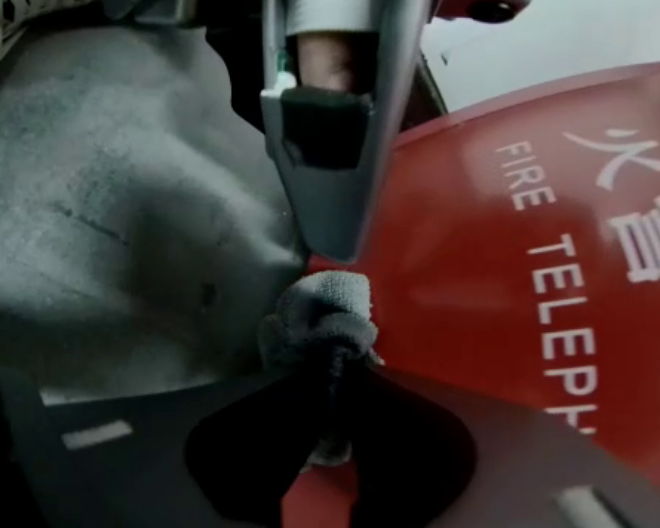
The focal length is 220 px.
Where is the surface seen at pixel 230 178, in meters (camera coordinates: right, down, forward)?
(-0.083, -0.070, 0.172)

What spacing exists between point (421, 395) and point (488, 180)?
0.350ft

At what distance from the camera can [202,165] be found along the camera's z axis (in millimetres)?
155

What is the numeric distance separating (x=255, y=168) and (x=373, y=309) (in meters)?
0.162

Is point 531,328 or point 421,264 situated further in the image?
point 421,264

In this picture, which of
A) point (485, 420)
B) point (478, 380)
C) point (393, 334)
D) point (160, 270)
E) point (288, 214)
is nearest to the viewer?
point (485, 420)

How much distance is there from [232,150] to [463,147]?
181mm

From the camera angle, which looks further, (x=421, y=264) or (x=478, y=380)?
(x=421, y=264)

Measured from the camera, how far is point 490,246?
87 millimetres

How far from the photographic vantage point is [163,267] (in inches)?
5.04

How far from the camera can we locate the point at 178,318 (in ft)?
0.427

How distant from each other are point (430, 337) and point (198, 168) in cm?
19.0

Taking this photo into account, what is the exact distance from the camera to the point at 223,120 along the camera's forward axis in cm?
17.1

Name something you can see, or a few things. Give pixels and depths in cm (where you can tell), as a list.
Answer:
- grey floor (106, 221)
- small grey cloth (318, 312): 12.2 cm
- fire extinguisher box (567, 281)

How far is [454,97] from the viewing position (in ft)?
0.889

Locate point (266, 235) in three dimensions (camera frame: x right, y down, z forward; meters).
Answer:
(-0.055, -0.025, 0.190)

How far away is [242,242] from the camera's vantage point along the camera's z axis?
0.568ft

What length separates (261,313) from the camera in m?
0.174
